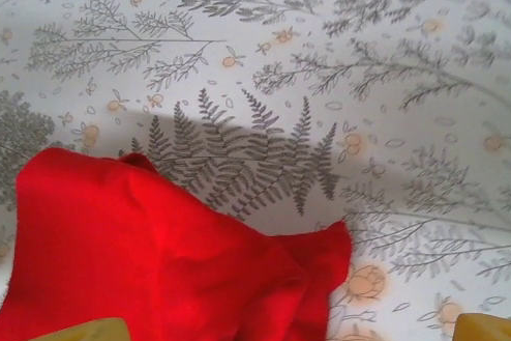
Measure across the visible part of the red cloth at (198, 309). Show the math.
Actual size ~ 16.4 cm
Endpoints: (14, 263), (322, 340)
Apparent size = sqrt((322 - 14)**2 + (340 - 263)**2) = 317 px
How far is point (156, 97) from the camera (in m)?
0.28
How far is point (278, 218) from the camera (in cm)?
23.7
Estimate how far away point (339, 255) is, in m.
0.21
